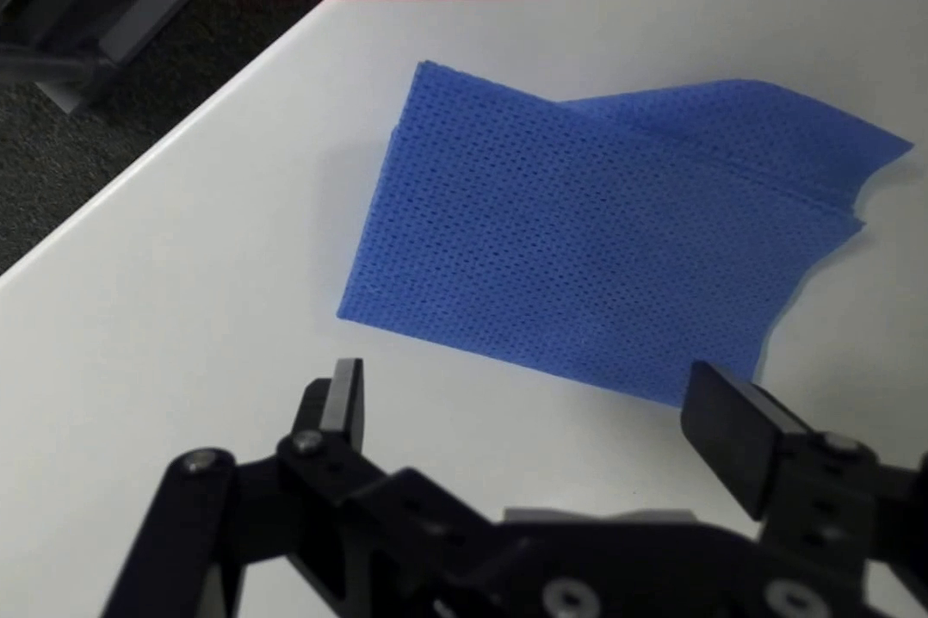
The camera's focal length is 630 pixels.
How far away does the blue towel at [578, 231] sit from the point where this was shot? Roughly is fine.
26 centimeters
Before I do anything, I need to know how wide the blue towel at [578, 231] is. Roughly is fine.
13 centimeters
